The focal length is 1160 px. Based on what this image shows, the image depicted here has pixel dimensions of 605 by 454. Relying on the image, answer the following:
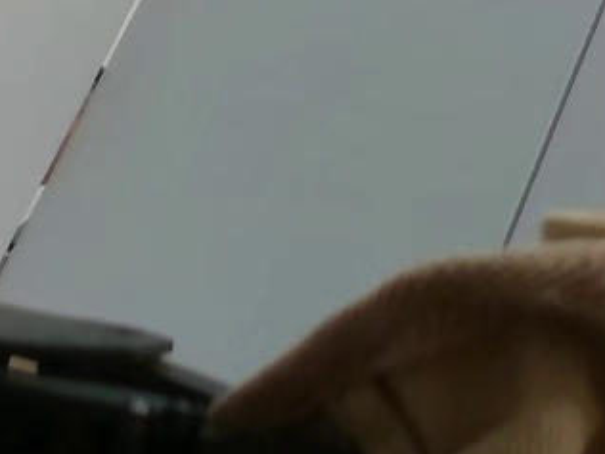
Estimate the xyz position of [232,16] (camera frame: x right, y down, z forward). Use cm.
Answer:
(-4.9, -14.9, 81.7)

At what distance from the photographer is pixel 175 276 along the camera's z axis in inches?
30.25

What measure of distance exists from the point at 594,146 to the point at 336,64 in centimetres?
19.4

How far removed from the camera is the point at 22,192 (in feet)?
2.859

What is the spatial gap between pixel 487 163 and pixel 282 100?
16.7 centimetres

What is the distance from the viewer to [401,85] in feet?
2.329

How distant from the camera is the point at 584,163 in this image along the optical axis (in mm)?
623

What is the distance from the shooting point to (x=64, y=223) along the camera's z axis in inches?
33.52

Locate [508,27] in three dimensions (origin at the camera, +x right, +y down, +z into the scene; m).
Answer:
(0.122, -0.119, 0.680)

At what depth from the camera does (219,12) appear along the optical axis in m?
0.826

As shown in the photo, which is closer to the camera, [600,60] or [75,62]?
[600,60]

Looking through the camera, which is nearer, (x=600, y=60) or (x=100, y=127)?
(x=600, y=60)

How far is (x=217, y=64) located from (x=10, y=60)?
15.1cm

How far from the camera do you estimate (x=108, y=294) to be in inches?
31.51

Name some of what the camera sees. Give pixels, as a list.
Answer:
- bag (540, 357)

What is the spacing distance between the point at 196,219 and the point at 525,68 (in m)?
0.244

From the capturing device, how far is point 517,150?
64.8 cm
